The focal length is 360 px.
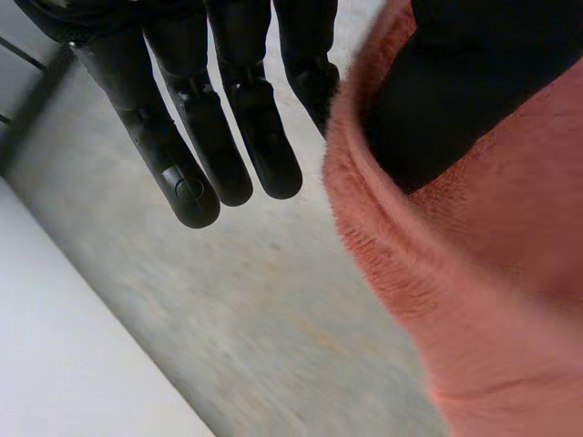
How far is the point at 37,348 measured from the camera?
569 millimetres

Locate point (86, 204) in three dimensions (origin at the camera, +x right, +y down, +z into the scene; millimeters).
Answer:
(-519, -43, 894)

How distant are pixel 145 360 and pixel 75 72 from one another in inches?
38.76

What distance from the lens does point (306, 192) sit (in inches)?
24.23

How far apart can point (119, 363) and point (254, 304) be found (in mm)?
260

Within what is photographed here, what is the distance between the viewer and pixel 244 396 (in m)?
0.55

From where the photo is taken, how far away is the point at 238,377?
56.7 centimetres

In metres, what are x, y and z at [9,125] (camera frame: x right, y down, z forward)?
(-0.880, -0.301, 1.103)

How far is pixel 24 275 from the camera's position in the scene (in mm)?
715

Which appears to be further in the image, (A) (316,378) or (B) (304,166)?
(B) (304,166)

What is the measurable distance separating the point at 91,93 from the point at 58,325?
2.386 feet

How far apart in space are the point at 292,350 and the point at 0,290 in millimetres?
548

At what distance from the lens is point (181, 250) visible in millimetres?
704

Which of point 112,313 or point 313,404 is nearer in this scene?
point 313,404

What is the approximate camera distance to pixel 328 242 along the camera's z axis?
1.864ft

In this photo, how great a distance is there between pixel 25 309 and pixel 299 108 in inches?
24.37

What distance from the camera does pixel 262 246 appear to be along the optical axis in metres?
0.62

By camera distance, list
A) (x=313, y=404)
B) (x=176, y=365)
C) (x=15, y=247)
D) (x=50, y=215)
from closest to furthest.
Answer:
(x=313, y=404) < (x=176, y=365) < (x=15, y=247) < (x=50, y=215)

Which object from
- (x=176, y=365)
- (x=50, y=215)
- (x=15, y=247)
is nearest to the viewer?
(x=176, y=365)

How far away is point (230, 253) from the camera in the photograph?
64.8 centimetres

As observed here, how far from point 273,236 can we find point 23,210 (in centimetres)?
76.4

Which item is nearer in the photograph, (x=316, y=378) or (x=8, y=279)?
(x=316, y=378)

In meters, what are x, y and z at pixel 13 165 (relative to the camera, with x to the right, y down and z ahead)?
(-0.903, -0.183, 1.145)
